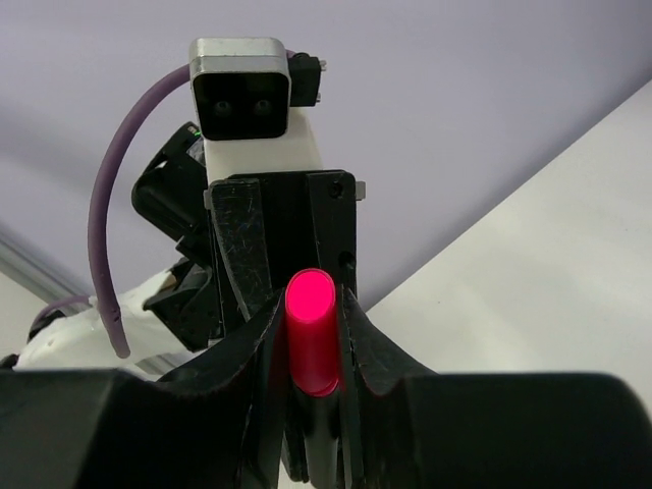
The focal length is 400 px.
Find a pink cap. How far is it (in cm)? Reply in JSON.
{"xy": [311, 318], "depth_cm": 11.4}
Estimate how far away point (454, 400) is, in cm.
3.2
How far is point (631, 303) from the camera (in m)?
0.36
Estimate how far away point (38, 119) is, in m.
0.49
